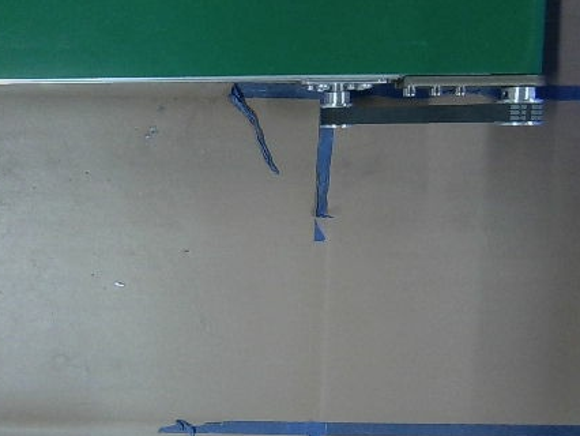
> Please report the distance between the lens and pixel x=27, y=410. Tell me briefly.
0.447 m from the camera.
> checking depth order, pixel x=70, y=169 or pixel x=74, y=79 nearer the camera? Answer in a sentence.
Pixel x=74, y=79 is nearer the lens.
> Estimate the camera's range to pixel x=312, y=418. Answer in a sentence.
The depth is 0.460 m.
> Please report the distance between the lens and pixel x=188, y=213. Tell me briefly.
0.434 m.
